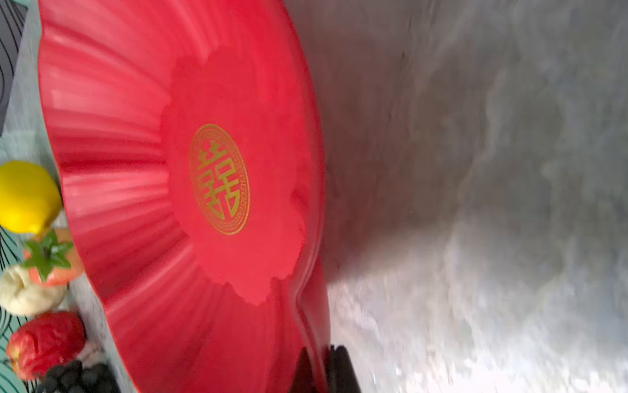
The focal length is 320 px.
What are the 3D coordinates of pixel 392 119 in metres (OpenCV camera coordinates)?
(0.030, -0.028, 0.121)

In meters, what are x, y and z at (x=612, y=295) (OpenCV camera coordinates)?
(0.087, 0.027, 0.093)

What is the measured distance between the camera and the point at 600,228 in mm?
91

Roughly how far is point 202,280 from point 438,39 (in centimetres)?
17.7

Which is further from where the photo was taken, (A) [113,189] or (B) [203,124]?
(A) [113,189]

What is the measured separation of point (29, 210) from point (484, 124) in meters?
0.466

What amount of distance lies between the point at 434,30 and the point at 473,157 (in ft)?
0.141

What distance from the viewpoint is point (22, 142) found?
18.40 inches

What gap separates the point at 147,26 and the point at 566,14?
17.4cm

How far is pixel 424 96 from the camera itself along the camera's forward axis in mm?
113

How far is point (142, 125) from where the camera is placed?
7.58 inches

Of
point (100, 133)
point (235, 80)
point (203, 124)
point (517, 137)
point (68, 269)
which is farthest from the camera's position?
point (68, 269)

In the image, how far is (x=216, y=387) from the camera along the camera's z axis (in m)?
0.170

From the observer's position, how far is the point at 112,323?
19.6 centimetres

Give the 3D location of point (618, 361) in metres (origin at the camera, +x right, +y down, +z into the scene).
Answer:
(0.090, 0.045, 0.094)

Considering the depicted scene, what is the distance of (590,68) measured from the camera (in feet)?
0.281

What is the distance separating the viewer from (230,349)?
0.176 meters

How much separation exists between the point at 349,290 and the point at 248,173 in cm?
7.0

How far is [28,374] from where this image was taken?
0.387 meters

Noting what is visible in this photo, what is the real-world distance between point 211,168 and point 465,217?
0.415ft

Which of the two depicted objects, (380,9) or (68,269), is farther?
(68,269)

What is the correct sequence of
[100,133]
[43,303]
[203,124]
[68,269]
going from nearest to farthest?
[203,124] < [100,133] < [68,269] < [43,303]

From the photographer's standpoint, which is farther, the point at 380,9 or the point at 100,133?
the point at 100,133
